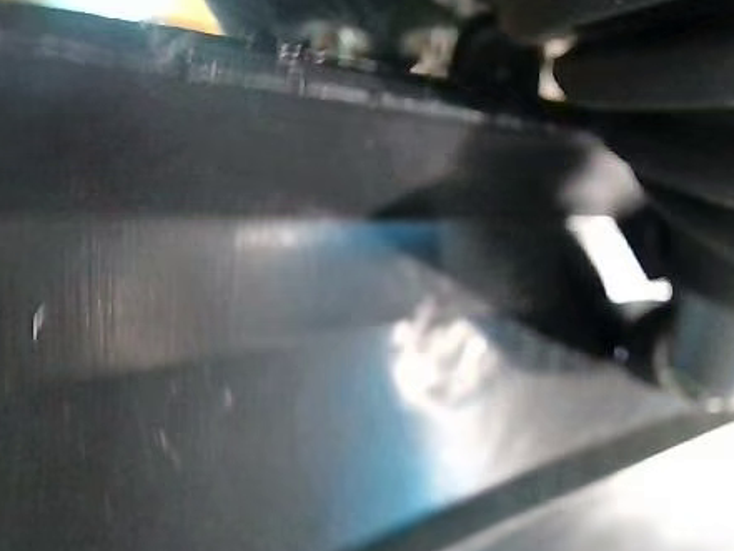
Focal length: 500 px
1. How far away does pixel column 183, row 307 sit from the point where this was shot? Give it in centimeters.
Approx. 9 centimeters.
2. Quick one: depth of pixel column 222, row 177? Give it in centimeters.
Approx. 8 centimeters.
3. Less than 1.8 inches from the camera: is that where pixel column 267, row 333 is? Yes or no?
No.
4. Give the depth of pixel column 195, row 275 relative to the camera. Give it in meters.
Approx. 0.09 meters.
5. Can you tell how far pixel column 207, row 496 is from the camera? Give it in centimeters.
Approx. 9 centimeters.
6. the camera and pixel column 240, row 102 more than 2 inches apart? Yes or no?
Yes.
